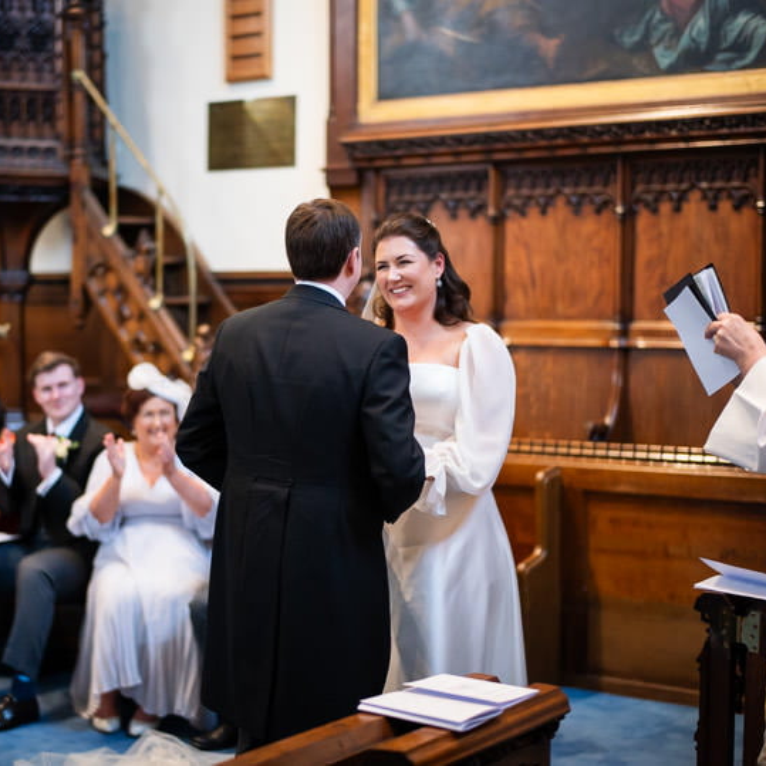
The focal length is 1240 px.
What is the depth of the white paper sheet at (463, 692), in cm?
249.2
